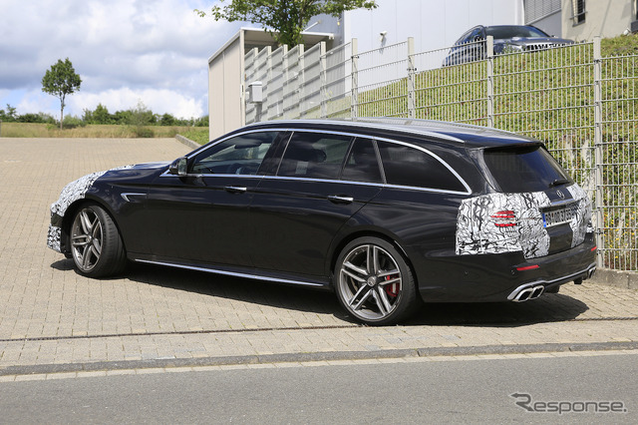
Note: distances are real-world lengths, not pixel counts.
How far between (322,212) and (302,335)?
1.15m

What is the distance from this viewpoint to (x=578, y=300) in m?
8.33

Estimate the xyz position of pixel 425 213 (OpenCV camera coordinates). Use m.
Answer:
(0.84, 0.01, 6.83)

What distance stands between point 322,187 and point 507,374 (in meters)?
2.49

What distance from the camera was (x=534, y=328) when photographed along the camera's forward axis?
703 cm

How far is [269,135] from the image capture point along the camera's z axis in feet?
26.3

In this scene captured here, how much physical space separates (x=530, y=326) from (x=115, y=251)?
4.22 m

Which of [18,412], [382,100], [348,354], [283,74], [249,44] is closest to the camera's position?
[18,412]

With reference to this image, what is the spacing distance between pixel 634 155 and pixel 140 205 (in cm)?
518

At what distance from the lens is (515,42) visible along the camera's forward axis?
68.2 feet

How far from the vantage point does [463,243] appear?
6.66 metres

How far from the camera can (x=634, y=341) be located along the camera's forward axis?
6539 mm

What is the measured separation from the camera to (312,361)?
6.04 meters

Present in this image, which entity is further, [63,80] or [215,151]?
[63,80]

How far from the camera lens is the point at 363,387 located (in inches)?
210

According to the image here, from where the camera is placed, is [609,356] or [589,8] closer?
[609,356]

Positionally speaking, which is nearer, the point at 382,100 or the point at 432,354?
the point at 432,354

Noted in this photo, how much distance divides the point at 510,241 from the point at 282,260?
207 cm

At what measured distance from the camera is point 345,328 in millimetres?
7086

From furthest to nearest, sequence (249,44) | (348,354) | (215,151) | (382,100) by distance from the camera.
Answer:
1. (249,44)
2. (382,100)
3. (215,151)
4. (348,354)

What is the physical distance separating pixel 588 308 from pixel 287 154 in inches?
123

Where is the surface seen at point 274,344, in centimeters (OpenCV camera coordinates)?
(-33, 98, 638)

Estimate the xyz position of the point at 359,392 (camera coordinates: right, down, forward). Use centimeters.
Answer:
(24, 109, 522)
